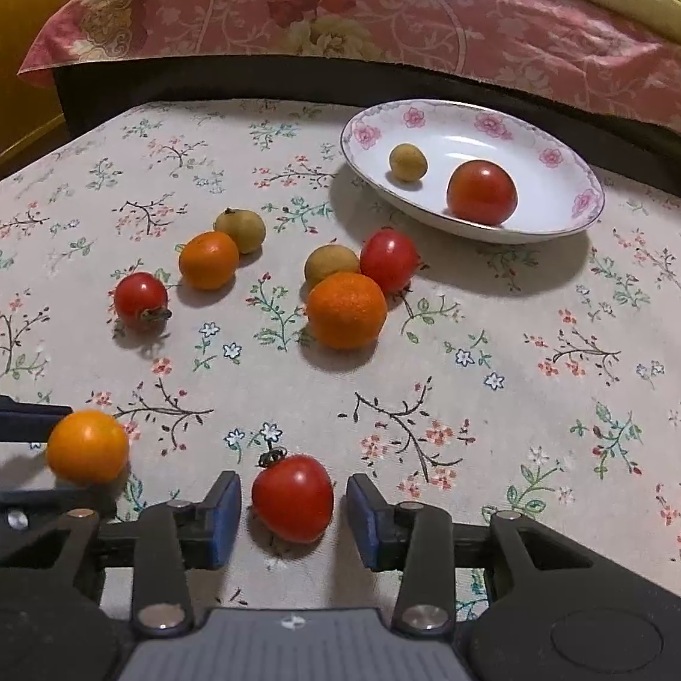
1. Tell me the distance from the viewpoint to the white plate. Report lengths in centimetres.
24.6 centimeters
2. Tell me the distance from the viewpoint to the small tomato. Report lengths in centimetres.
13.3 centimeters
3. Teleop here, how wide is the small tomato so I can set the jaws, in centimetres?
2.6 centimeters
